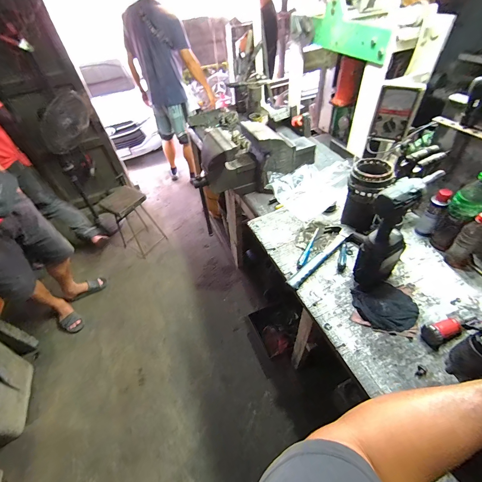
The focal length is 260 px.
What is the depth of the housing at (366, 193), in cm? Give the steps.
Edges: (381, 159), (348, 226)
Actual size parallel to the image plane: about 25.8 cm
Size in pixels = sqrt((381 - 348)^2 + (226 - 159)^2) = 75 px
Depth = focal length * actual size / size in pixels = 260 * 25.8 / 75 = 89.4 cm
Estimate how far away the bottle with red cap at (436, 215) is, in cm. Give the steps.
Edges: (447, 188), (420, 235)
Actual size parallel to the image plane: about 18.0 cm
Size in pixels = sqrt((447 - 420)^2 + (235 - 188)^2) = 54 px
Depth = focal length * actual size / size in pixels = 260 * 18.0 / 54 = 86.7 cm
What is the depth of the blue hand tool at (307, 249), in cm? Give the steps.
Edges: (320, 229), (296, 269)
Actual size parallel to the image plane: about 16.1 cm
Size in pixels = sqrt((320 - 296)^2 + (269 - 229)^2) = 47 px
Depth = focal length * actual size / size in pixels = 260 * 16.1 / 47 = 89.1 cm
